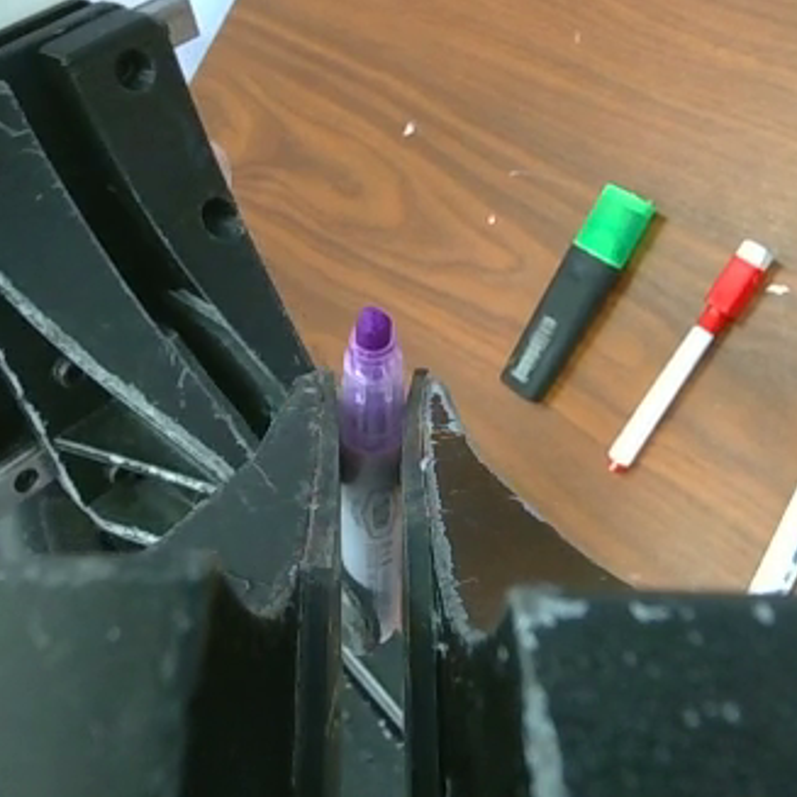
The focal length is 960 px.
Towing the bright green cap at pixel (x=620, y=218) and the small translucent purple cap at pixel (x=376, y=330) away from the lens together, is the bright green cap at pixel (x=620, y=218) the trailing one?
No.
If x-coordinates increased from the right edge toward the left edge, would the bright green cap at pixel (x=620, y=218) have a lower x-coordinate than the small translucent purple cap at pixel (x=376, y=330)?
Yes.
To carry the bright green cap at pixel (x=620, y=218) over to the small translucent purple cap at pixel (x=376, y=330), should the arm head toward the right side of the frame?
No.
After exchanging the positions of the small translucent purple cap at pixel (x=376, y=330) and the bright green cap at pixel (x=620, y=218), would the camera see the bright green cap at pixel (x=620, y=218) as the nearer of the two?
Yes.
